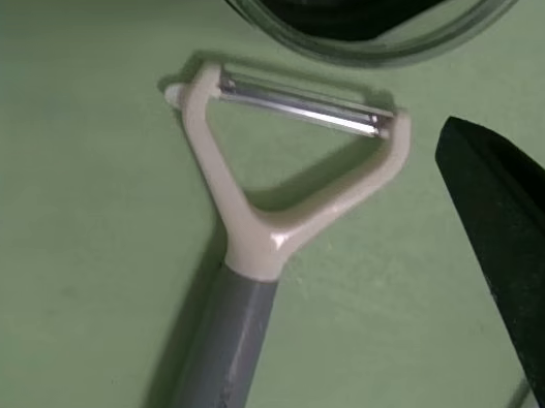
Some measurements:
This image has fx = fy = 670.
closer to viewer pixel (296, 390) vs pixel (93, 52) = pixel (93, 52)
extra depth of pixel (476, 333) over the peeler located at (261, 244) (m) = 0.049
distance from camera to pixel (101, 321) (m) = 0.212
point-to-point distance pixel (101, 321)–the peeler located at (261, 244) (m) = 0.059
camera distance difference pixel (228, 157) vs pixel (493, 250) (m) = 0.083
